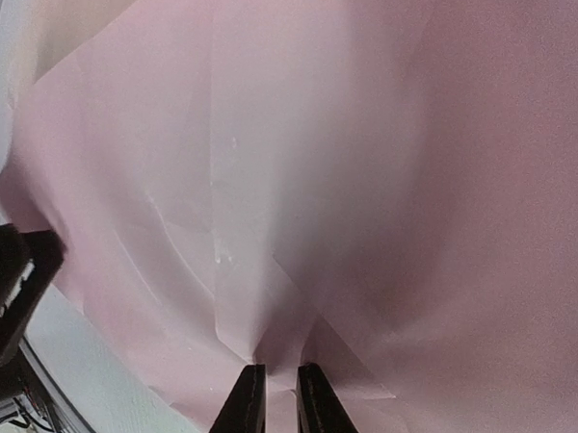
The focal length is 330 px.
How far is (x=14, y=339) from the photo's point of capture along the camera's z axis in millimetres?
112

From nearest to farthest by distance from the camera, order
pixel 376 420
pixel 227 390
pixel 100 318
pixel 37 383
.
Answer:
pixel 376 420
pixel 227 390
pixel 100 318
pixel 37 383

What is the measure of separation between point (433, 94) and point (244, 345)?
0.294ft

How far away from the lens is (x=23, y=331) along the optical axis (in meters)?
0.12

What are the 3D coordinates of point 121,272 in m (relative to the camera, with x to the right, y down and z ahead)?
(-0.073, 0.025, 0.131)

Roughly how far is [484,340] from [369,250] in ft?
0.12

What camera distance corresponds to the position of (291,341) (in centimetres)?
9.1

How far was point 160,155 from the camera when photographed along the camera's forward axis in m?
0.10

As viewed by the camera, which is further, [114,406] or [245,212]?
[114,406]

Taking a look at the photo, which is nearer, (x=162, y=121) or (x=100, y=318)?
(x=162, y=121)

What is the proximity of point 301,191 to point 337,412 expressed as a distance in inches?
2.11

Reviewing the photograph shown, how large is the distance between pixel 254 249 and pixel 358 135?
0.136 ft

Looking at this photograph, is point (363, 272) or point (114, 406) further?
point (114, 406)

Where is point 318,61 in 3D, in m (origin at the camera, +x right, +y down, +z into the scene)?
(0.007, -0.036, 0.071)

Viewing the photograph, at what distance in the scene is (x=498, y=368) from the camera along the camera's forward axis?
6.2 cm

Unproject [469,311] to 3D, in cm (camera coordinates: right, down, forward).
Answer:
(4.1, 2.1, 6.5)

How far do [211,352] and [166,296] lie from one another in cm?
2.7

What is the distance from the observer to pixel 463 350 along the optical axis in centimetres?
6.7

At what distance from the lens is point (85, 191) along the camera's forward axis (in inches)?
5.32

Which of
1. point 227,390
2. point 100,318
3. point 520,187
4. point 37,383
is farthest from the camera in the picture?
point 37,383

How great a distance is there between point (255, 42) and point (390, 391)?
99mm

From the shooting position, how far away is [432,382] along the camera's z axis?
71 millimetres

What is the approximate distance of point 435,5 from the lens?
57mm
